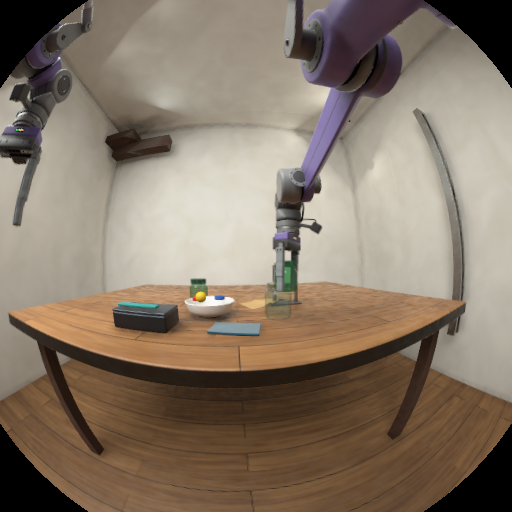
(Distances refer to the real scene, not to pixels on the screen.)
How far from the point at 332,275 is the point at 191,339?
6.592 ft

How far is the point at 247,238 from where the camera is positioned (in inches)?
78.85

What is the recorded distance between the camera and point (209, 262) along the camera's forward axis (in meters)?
1.95

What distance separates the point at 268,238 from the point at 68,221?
2217 mm

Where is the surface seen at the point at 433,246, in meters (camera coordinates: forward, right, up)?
(1.039, 1.496, 0.080)

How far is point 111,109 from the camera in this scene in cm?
123.6

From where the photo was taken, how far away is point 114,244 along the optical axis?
71.60 inches

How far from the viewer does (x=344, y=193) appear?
2175 mm

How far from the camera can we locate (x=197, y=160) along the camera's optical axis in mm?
1985

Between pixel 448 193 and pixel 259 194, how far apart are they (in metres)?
1.89

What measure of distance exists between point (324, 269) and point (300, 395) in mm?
1432

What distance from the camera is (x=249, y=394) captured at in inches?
42.84

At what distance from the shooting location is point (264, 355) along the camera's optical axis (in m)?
0.33

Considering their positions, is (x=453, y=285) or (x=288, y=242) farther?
(x=453, y=285)

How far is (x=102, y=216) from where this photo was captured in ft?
5.70

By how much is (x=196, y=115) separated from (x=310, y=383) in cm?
310.8

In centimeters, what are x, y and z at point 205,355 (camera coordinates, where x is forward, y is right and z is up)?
(32.3, -10.1, -20.0)

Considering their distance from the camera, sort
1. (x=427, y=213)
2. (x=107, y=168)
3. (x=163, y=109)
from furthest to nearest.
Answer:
(x=107, y=168) → (x=163, y=109) → (x=427, y=213)

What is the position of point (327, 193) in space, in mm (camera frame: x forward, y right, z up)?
(2144, 914, 799)

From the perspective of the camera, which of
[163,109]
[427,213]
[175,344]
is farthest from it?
[163,109]

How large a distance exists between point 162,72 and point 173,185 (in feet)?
4.47

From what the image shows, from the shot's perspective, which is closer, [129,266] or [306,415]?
[306,415]
